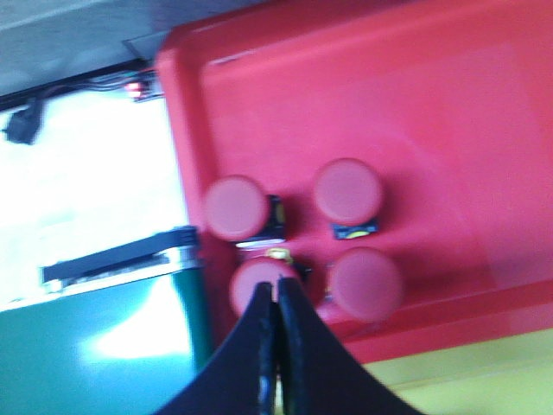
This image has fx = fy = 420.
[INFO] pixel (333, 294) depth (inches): 8.7
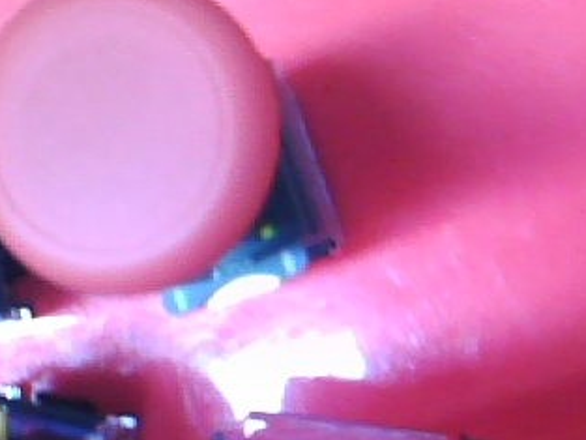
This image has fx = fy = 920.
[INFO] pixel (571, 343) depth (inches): 6.7
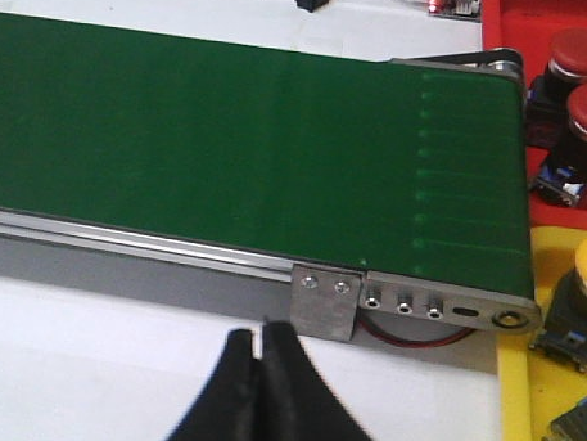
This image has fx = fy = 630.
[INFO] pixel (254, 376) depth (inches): 3.7
